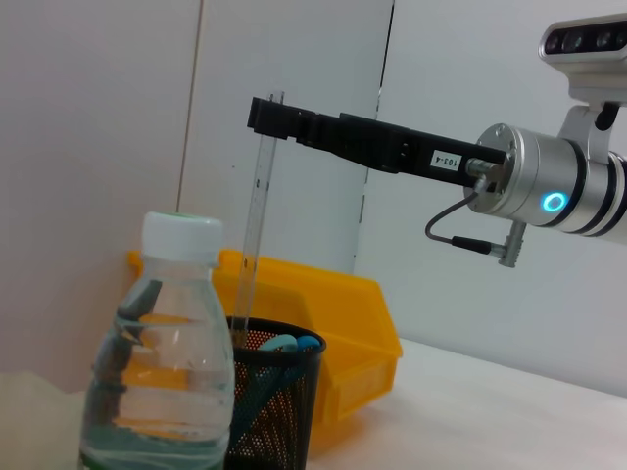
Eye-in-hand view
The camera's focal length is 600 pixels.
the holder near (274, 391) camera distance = 0.333m
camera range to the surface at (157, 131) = 0.534m
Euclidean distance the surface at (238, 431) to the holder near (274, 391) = 0.029m
